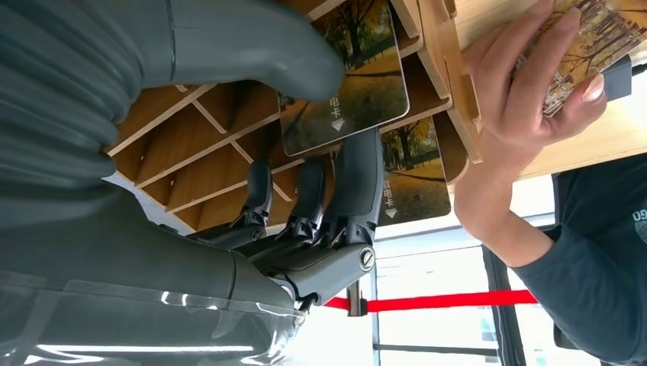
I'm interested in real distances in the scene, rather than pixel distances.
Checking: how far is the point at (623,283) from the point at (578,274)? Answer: I get 7.2 centimeters.
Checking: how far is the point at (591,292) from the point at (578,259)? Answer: I get 4.7 centimeters.
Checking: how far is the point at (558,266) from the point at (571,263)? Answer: I get 1.9 centimeters.
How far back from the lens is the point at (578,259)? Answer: It's 45.0 centimeters away.
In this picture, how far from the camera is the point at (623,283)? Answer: Looks like 45.6 centimeters.
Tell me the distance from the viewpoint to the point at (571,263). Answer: About 44.8 centimeters from the camera.
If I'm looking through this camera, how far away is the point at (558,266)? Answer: It's roughly 44.8 centimeters from the lens.
